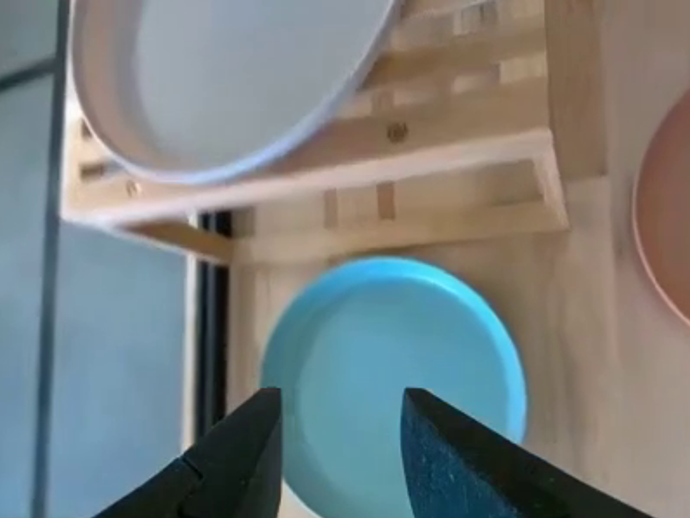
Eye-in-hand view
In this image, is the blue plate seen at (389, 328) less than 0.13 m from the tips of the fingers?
No.
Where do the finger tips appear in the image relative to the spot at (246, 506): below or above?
Above.
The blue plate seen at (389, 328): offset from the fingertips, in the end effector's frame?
0.052 m right, 0.086 m down and 0.271 m forward.
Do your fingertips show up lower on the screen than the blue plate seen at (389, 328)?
Yes.
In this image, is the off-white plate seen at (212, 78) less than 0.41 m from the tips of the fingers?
Yes.
